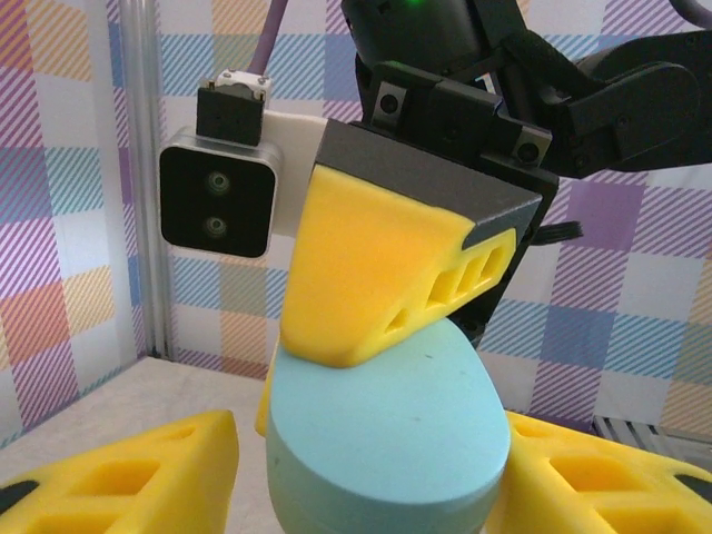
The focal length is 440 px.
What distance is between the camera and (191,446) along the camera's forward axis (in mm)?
70

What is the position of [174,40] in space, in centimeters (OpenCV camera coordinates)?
(-27.0, -35.0, 66.5)

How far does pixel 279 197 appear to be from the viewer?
173 millimetres

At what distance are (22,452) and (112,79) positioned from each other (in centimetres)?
51.6

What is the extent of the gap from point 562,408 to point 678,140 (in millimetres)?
565

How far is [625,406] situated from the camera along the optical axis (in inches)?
24.81

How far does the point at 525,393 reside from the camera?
2.174 feet

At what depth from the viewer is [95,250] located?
649 mm

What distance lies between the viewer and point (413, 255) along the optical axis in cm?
8.0

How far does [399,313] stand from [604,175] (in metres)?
0.599

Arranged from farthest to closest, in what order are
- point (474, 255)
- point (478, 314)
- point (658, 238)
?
point (658, 238)
point (478, 314)
point (474, 255)

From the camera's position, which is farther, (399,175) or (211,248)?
(211,248)

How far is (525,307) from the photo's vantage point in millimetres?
634

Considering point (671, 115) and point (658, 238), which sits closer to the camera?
point (671, 115)

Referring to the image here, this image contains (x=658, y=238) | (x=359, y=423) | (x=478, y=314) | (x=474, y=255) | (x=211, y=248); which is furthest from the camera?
(x=658, y=238)

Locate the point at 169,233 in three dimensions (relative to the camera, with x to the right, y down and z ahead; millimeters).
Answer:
(-68, -13, 164)

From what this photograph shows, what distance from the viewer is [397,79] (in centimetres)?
13.3

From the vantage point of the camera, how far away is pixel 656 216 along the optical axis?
0.565 m

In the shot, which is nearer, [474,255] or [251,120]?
[474,255]

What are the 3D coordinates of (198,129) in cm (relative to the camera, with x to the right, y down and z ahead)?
(-5.4, -4.9, 15.5)

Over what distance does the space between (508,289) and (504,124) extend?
54.4cm

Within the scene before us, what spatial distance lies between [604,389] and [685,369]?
106 mm

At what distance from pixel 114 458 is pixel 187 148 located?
0.109 meters
